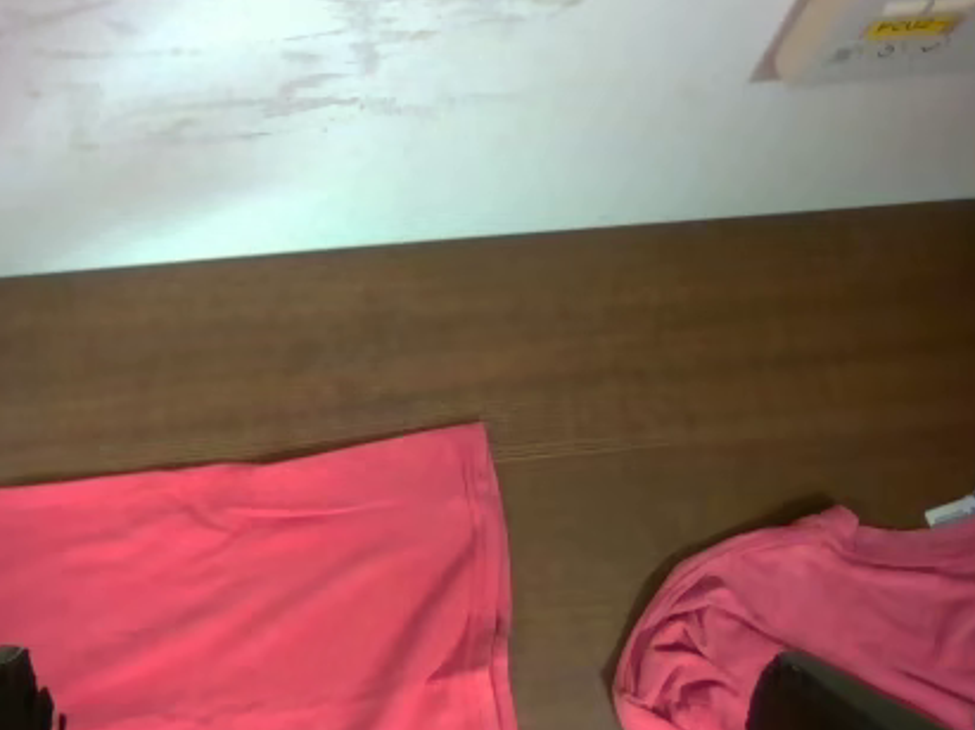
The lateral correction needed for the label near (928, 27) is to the right.
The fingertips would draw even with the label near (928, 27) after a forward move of 299 millimeters.
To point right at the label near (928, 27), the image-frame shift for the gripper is up.
